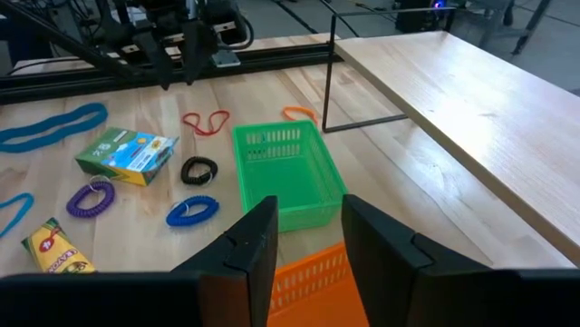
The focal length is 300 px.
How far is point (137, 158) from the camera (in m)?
0.385
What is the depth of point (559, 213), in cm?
19.3
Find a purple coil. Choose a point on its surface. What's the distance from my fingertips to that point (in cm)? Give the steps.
Where the fingertips would meet: pixel (317, 212), depth ≈ 10.9 cm
Purple coil: pixel (103, 186), depth ≈ 37.6 cm
Forward = object depth − fingertip depth = 37.6 − 10.9 = 26.7 cm
Right of the fingertips ≈ -24.7 cm
Down from the fingertips ≈ 1.3 cm
Straight-line distance = √(forward² + right² + down²) = √(26.7² + (-24.7)² + 1.3²) = 36.4 cm
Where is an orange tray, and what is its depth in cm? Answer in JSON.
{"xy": [314, 300], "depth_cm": 28.2}
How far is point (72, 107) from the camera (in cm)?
51.3
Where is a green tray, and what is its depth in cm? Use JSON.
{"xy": [286, 169], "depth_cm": 42.0}
